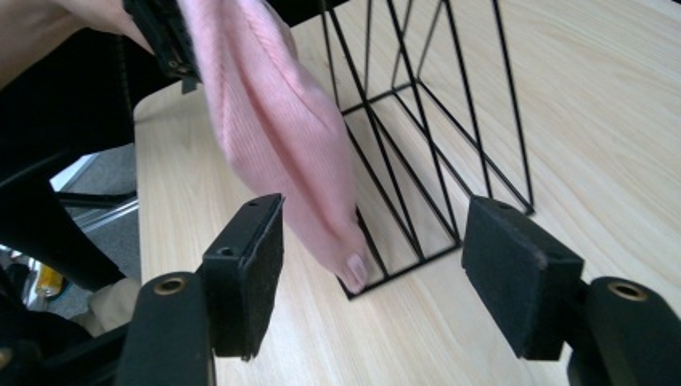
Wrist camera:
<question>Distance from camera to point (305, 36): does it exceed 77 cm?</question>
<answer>no</answer>
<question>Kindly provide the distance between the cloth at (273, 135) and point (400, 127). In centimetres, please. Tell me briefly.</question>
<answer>20.6 cm</answer>
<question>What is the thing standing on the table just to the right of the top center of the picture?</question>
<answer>A black wire rack.</answer>
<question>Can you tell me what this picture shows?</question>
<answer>A pink ribbed cloth item hangs down beside a black wire rack on a light wooden table, with a gripper's two dark jaws in the foreground.</answer>
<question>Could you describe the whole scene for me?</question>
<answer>A light wood-grain table holds a black wire rack, and a pink knitted piece of fabric hangs down against it from near a dark device at the top left. Two black gripper jaws reach in from the bottom corners. Part of a person's arm and dark clothing can be seen on the left, with a grey floor below.</answer>
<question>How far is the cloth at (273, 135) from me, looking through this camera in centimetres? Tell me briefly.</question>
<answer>Maybe 17.2 cm.</answer>
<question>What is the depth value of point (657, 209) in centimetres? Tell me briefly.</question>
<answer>It's 25.5 cm away.</answer>
